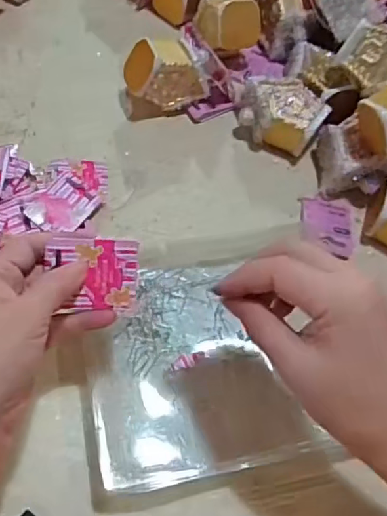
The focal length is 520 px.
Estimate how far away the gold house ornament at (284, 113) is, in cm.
53.0
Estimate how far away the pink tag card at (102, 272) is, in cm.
33.7
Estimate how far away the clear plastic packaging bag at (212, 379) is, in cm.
41.2
